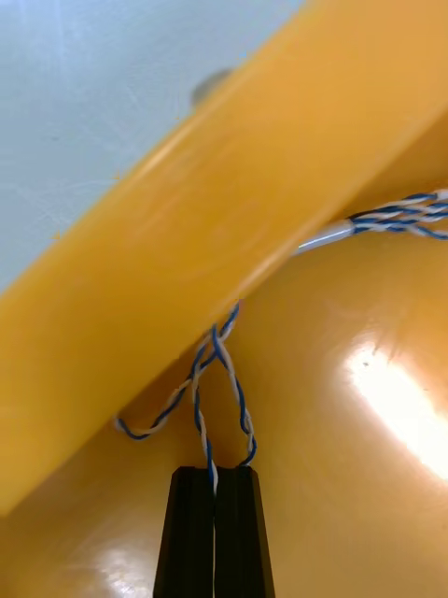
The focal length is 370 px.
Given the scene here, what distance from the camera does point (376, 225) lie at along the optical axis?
9.9 centimetres

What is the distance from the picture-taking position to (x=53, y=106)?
95 mm

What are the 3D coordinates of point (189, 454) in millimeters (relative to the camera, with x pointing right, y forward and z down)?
(-8, 106, 45)

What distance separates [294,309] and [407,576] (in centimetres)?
9.0

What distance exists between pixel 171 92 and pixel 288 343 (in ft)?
0.24

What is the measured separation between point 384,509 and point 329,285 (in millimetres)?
70

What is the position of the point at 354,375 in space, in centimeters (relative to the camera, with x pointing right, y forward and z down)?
(3.9, 10.5, 2.2)

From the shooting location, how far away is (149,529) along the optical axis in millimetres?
108

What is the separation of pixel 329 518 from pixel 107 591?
0.228 feet

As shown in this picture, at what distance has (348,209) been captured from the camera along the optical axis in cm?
9.8

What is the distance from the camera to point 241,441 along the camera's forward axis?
0.11 m

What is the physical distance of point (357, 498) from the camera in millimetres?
108

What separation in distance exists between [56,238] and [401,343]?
100mm

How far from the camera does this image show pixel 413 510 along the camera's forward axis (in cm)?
10.9

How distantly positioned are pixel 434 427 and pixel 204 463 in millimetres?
68

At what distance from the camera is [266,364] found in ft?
0.34

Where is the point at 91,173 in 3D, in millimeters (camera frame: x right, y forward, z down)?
(-33, 98, -33)

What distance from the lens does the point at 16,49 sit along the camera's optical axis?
93 mm
